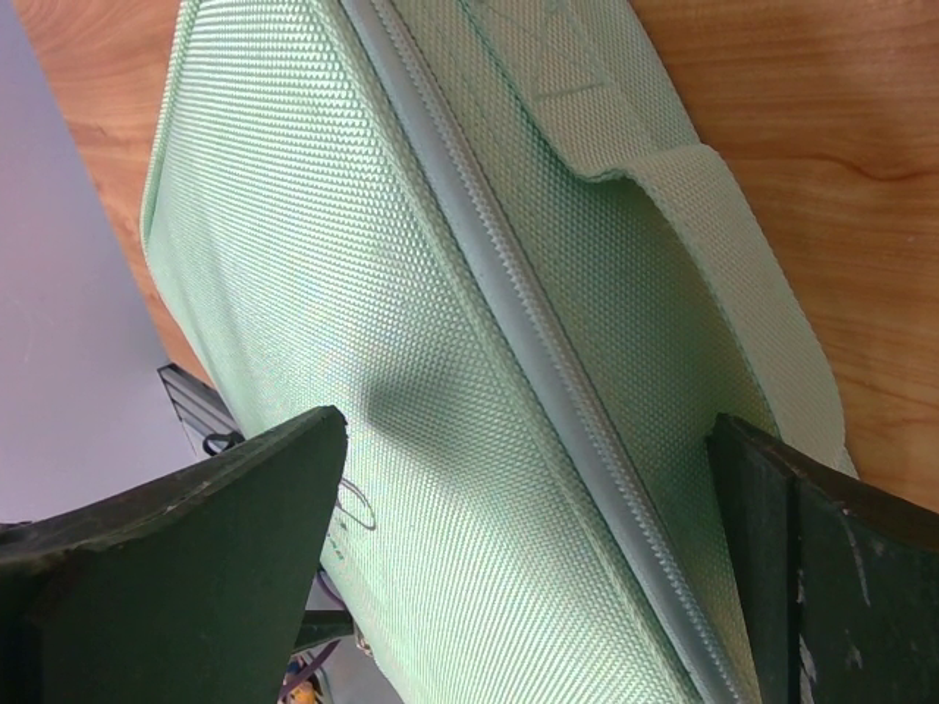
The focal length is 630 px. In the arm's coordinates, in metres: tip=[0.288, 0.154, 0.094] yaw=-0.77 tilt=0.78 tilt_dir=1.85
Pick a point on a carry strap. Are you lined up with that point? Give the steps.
Carry strap: pixel (609, 147)
Going straight down, the gripper lands at: (524, 424)
Offset right in the image ~ 0.007 m
Offset up in the image ~ 0.061 m
Image right, in the arm's axes = (cos(yaw), sin(yaw)) = (cos(-0.77), sin(-0.77)) = (0.718, -0.696)
Image up, in the arm's axes = (-sin(yaw), cos(yaw)) = (0.696, 0.718)
Move = offset right * image right + offset up * image up = 0.007 * (0.718, -0.696) + 0.061 * (0.696, 0.718) = (0.047, 0.039) m
New position = tip + move = (0.288, 0.154) + (0.047, 0.039) = (0.335, 0.193) m
Distance to move = sqrt(0.047**2 + 0.039**2) = 0.061 m
Lined up (within 0.02 m)? 0.061 >= 0.02, so no
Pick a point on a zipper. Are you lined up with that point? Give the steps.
Zipper: pixel (480, 228)
Going straight down, the gripper lands at: (524, 424)
Offset right in the image ~ 0.002 m
Offset up in the image ~ 0.052 m
Image right, in the arm's axes = (cos(yaw), sin(yaw)) = (cos(-0.77), sin(-0.77)) = (0.718, -0.696)
Image up, in the arm's axes = (-sin(yaw), cos(yaw)) = (0.696, 0.718)
Move = offset right * image right + offset up * image up = 0.002 * (0.718, -0.696) + 0.052 * (0.696, 0.718) = (0.038, 0.036) m
New position = tip + move = (0.288, 0.154) + (0.038, 0.036) = (0.326, 0.190) m
Distance to move = sqrt(0.038**2 + 0.036**2) = 0.052 m
Lined up (within 0.02 m)? 0.052 >= 0.02, so no
